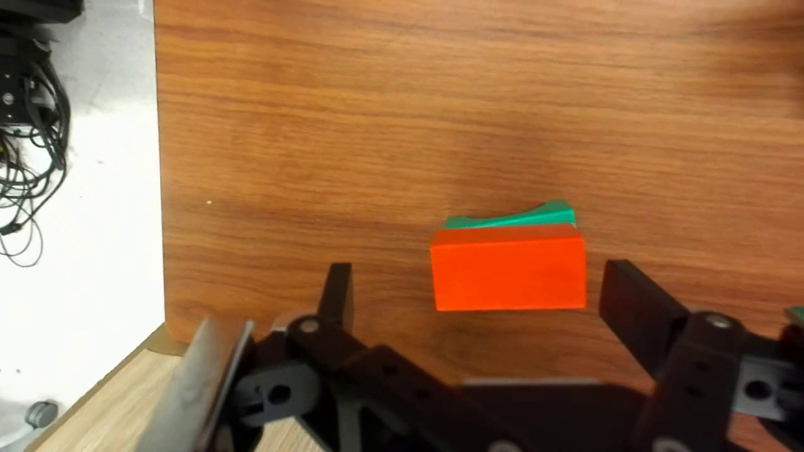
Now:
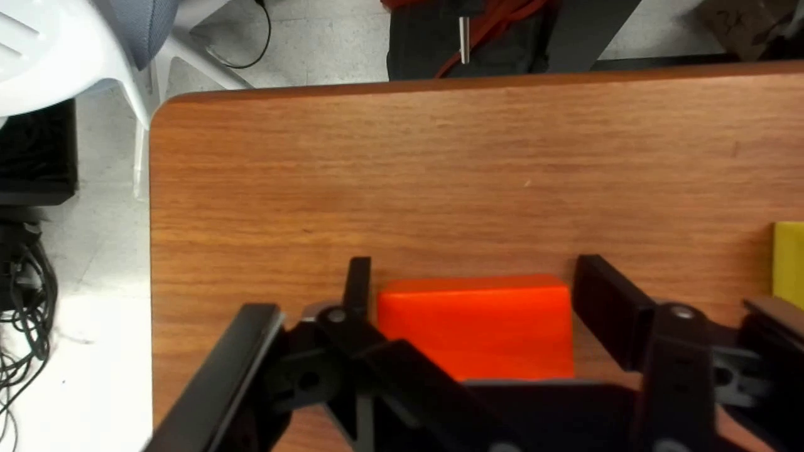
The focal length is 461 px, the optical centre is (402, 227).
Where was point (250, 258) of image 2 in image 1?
out of view
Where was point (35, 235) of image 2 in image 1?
[45, 52]
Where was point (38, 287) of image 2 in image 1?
[51, 107]
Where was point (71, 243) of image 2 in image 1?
[81, 65]
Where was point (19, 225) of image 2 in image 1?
[28, 41]
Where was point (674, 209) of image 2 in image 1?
out of view
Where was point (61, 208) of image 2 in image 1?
[68, 28]
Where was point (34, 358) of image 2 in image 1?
[52, 173]
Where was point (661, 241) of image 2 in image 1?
out of view
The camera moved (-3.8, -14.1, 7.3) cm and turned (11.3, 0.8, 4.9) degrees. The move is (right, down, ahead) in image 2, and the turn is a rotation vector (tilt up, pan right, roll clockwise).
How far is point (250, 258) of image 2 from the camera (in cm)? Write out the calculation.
In image 1: out of view, so can't triangulate
Estimated depth ≈ 19.7 cm
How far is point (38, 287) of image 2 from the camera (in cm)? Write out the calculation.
In image 1: (51, 107)
Lens distortion: small
Corrected for the turn = (51, 107) rotated by (-11.3, -0.8, -4.9) degrees = (45, 230)
Shift in y = 230 - 287 = -57 px
Pixels from centre = 230 - 227 = 3 px
Depth = (focal length × move down - pixels from centre × move ahead) / shift = (461 × (-14.1) - 3 × 7.3) / (-57) = (-6500.1 - 21.9) / (-57) = -6522 / (-57) = 114.4 cm
